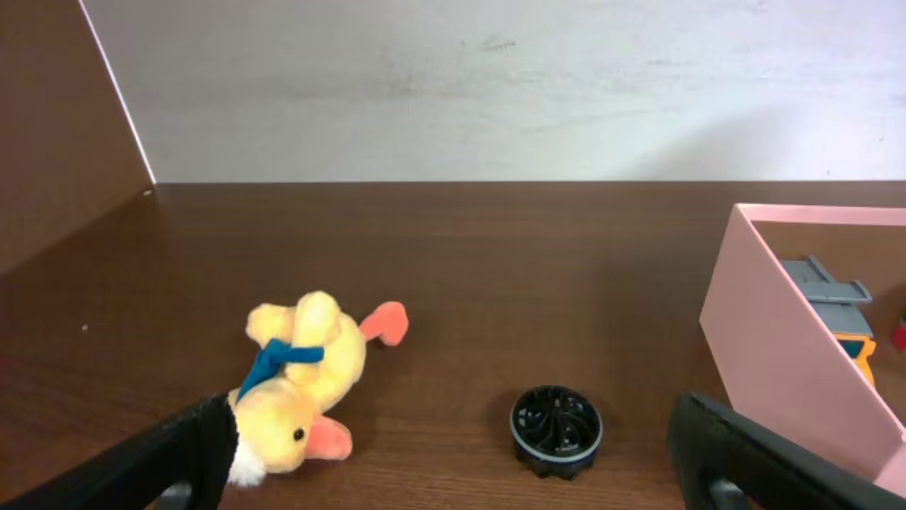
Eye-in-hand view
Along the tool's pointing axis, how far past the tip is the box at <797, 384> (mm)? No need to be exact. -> ~99 millimeters
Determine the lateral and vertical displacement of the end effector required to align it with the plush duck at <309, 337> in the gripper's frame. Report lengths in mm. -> 86 millimeters left, then 90 millimeters down
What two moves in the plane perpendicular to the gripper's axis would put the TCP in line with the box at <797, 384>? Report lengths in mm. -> 165 millimeters right, then 79 millimeters down
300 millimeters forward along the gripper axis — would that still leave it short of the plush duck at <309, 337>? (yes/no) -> no
